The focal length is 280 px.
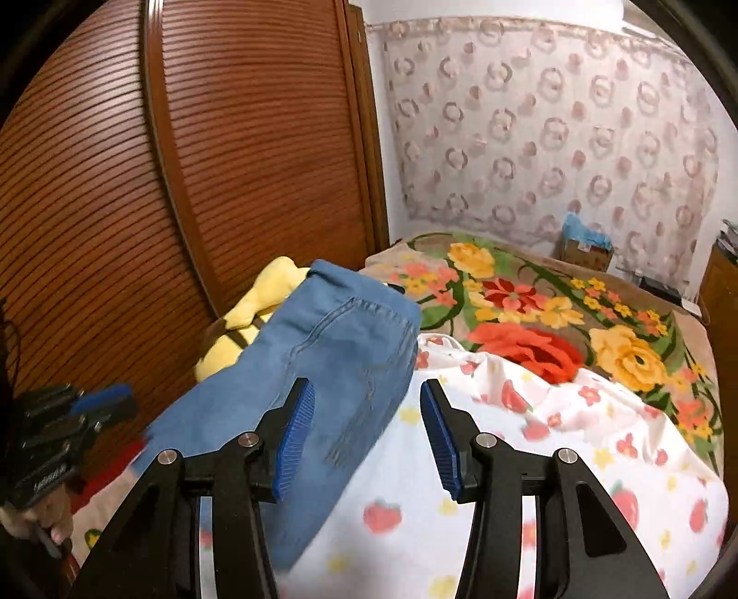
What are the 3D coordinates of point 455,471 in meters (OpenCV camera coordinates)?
(0.025, 0.044, 0.071)

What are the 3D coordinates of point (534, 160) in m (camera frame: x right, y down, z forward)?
(0.968, -0.895, 1.311)

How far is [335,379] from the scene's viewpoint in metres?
0.268

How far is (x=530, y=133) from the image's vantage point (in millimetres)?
1232

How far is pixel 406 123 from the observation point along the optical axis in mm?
1639

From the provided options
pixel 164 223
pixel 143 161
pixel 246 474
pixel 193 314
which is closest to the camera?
pixel 246 474

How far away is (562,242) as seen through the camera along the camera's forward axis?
4.677 ft

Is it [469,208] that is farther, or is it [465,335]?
[469,208]

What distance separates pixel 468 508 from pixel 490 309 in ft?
2.274

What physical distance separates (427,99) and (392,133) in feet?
1.208

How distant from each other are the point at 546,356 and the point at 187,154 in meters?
1.008

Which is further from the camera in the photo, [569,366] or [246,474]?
[569,366]

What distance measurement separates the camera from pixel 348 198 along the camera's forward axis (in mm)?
1021

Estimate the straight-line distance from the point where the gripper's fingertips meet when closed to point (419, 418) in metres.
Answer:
0.168

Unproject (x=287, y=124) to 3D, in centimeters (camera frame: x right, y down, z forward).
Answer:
(-23.3, -56.2, 70.3)

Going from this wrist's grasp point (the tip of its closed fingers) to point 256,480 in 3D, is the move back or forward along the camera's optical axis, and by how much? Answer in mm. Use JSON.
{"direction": "back", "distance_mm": 64}

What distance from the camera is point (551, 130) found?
1.139 metres

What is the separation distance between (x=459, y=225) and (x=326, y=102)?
1.326 m

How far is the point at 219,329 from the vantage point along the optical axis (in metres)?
0.516

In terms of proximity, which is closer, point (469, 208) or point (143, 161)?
point (143, 161)

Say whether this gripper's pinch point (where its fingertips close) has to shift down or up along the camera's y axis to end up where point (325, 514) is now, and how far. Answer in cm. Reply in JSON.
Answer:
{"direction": "down", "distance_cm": 12.8}

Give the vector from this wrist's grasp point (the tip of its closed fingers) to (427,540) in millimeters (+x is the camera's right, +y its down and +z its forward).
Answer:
(47, 142, 47)

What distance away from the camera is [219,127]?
1.788 feet

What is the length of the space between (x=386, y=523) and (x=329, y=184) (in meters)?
0.964

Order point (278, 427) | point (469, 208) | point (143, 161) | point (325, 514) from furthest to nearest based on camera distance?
point (469, 208) → point (143, 161) → point (325, 514) → point (278, 427)

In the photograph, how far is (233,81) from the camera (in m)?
0.509

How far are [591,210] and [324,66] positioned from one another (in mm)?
1554
